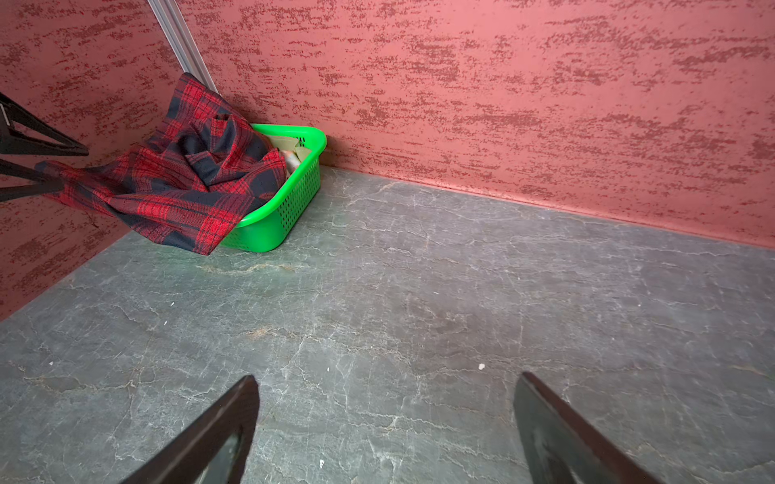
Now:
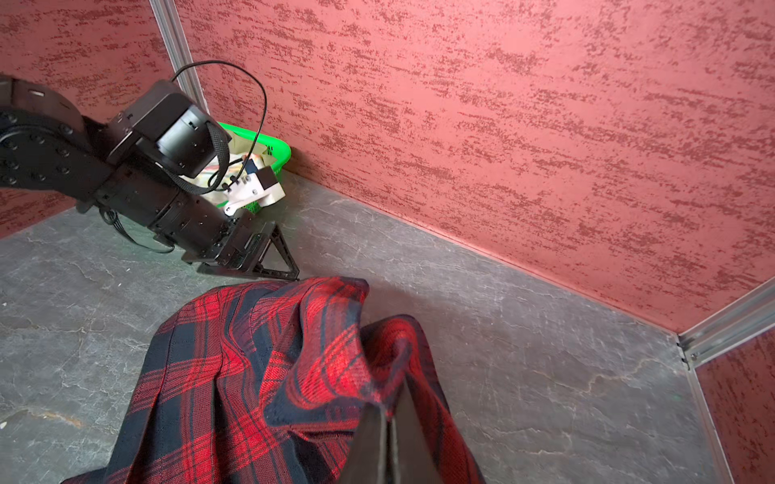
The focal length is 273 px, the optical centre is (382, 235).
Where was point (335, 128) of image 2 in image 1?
[373, 97]
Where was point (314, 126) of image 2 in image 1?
[347, 103]
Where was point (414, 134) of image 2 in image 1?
[480, 75]
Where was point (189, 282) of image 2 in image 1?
[239, 309]
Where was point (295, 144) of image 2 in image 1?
[327, 131]
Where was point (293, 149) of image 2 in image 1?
[327, 136]
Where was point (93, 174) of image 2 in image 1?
moved
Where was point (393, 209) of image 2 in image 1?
[454, 183]
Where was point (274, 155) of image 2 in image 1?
[308, 146]
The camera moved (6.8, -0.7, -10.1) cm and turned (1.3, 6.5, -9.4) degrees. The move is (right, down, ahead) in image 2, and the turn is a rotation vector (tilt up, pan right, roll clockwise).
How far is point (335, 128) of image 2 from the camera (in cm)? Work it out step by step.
In image 1: (373, 97)
Lens distortion: small, but non-square pixels can throw off triangulation
Depth by eye ≈ 58.9 cm
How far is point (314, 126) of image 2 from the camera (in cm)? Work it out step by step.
In image 1: (347, 103)
Lens distortion: small, but non-square pixels can throw off triangulation
Depth by eye ≈ 61.4 cm
